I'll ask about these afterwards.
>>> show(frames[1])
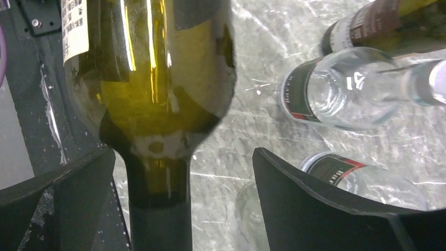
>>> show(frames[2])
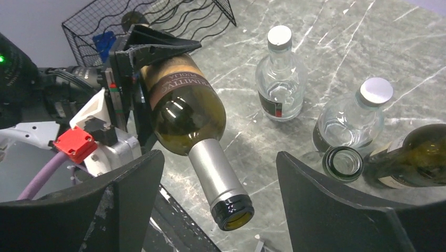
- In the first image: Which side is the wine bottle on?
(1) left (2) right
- 1
